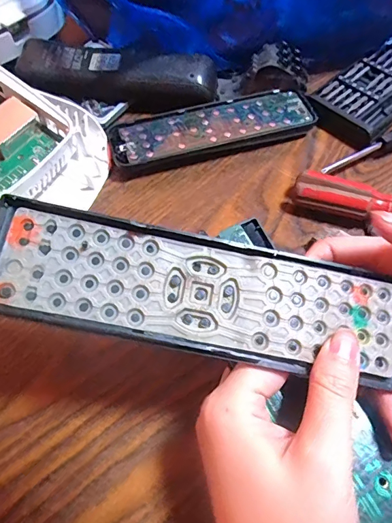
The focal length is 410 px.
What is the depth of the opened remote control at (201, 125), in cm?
31.2
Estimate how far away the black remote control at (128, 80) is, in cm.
32.2
